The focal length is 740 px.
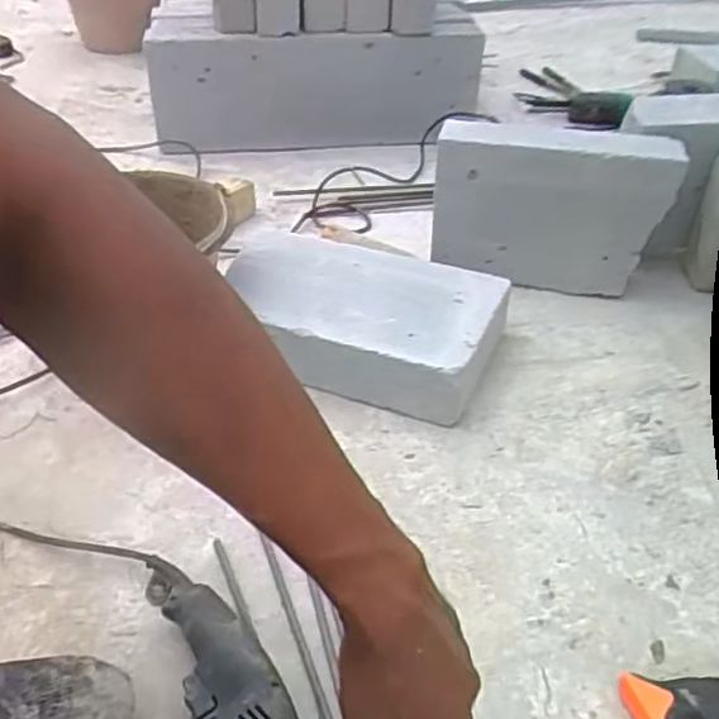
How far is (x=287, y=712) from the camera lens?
19.83 inches

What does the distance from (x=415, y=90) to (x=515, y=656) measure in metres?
0.99

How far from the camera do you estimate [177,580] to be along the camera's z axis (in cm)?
60.4

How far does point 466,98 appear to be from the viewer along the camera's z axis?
1284mm

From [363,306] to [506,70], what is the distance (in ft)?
3.67

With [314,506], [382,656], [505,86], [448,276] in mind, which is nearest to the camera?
[314,506]

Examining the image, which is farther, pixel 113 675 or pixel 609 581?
pixel 609 581

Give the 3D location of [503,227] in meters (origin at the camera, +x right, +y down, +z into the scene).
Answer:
(0.182, -0.168, 0.937)

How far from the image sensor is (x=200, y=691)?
520 mm

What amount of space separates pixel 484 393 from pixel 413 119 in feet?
2.19

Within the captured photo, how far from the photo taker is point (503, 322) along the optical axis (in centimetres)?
92.3

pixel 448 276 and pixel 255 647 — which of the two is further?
pixel 448 276

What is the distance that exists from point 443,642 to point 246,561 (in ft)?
0.99

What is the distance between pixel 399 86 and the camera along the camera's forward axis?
1.28 meters

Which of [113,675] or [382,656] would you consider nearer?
[382,656]

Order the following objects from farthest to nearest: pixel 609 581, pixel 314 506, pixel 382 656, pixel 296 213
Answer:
pixel 296 213 → pixel 609 581 → pixel 382 656 → pixel 314 506

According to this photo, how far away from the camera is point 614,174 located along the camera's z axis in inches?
34.21

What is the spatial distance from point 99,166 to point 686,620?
55.9 cm

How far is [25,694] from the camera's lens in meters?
0.49

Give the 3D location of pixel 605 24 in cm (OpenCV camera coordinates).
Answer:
(65.0, -88.4, 195.3)

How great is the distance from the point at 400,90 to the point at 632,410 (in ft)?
2.45

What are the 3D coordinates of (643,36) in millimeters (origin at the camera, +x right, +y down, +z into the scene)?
(700, -797, 1821)

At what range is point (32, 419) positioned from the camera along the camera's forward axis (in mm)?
785
